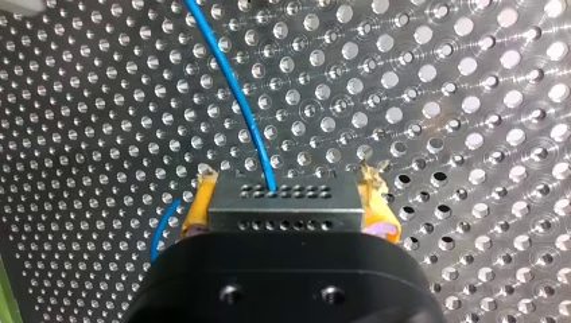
<question>Could you estimate how far the surface at column 453, row 101 is from the camera? (in cm) No need to be exact.</question>
<answer>~22 centimetres</answer>
<question>Of the grey connector at column 286, row 195 and the surface at column 115, row 100, which lies nearer to the camera?</question>
<answer>the grey connector at column 286, row 195</answer>
<question>Of the surface at column 331, row 194 and the surface at column 354, row 275, which lies nearer to the camera?</question>
<answer>the surface at column 354, row 275</answer>
<question>For my depth test, please say which of the surface at column 437, row 167 and the surface at column 58, row 195 is the farther object.</question>
<answer>the surface at column 58, row 195</answer>
<question>So is the surface at column 310, row 211 further from the camera than 7.8 centimetres, would you say? Answer yes or no.</question>
<answer>yes</answer>
<question>What's the distance between the grey connector at column 286, row 195 and the surface at column 354, row 275? (in cm) No need to be exact.</question>
<answer>~4 centimetres</answer>
